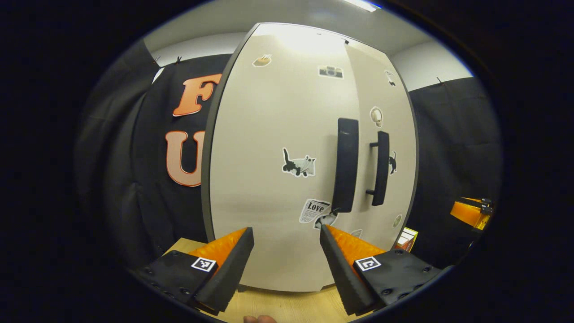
The spot at x=337, y=265 or the spot at x=207, y=168, which one's closer? Return JSON.
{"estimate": "spot at x=337, y=265"}
how much further is the spot at x=253, y=113 than the spot at x=225, y=250 from the cam
Use centimeters. Return JSON.
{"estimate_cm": 12.9}
Say whether the spot at x=215, y=101 is located less than 10 centimeters from the camera that shot this. Return JSON.
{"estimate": false}
So which is further, the spot at x=278, y=241 or the spot at x=172, y=166? Return JSON.
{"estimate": "spot at x=172, y=166"}
